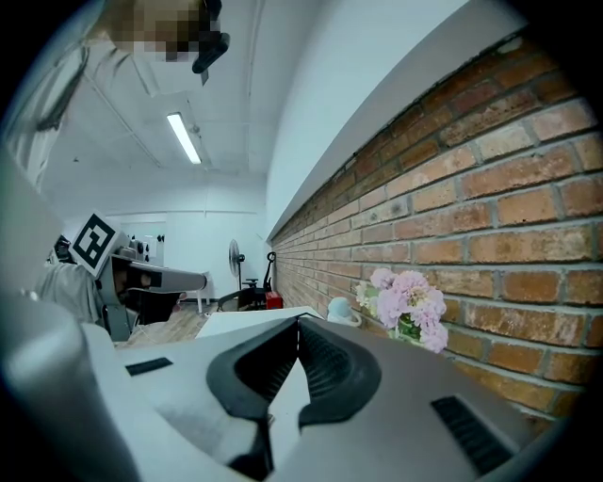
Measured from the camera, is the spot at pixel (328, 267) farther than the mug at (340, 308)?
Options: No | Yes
Yes
